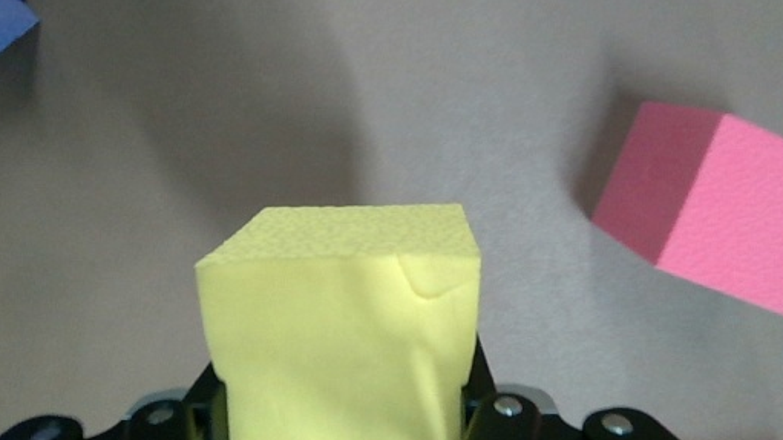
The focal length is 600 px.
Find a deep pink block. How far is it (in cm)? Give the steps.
Position in the image: (728, 204)
Endpoints: (693, 281), (759, 128)
Span in the image = √((759 − 693)² + (281 − 128)²) = 167 px
Actual span ≈ 5.8 cm
Depth = focal length × actual span ÷ span in the image = 600 × 5.8 ÷ 167 = 20.8 cm
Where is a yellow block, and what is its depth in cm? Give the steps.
Position in the image: (339, 311)
Endpoints: (212, 356), (472, 351)
Span in the image = √((472 − 212)² + (356 − 351)²) = 260 px
Actual span ≈ 5.5 cm
Depth = focal length × actual span ÷ span in the image = 600 × 5.5 ÷ 260 = 12.7 cm
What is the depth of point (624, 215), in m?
0.240
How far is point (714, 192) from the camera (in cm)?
20.5
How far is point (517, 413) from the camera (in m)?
0.112
